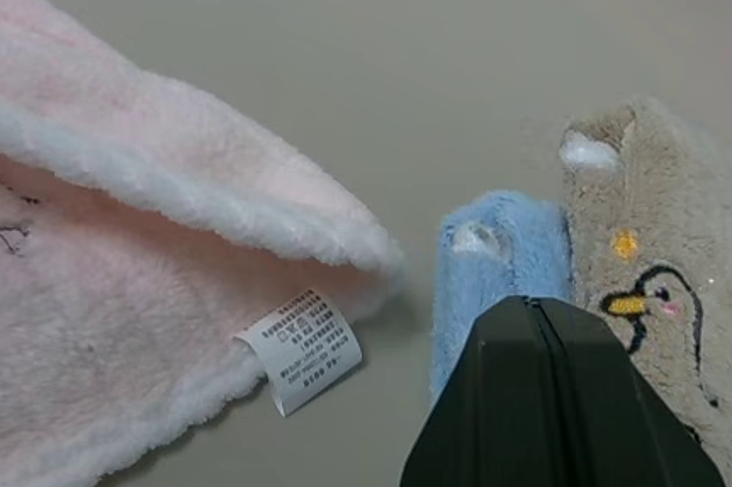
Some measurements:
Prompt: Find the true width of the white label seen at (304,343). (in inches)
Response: Probably around 0.8 inches.

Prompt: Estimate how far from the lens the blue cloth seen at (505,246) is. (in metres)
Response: Close to 0.147 metres.

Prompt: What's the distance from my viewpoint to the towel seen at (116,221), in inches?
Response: That's 5.4 inches.

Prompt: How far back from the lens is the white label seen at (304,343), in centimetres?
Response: Maybe 15.0 centimetres.

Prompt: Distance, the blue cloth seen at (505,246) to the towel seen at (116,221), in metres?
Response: About 0.081 metres.

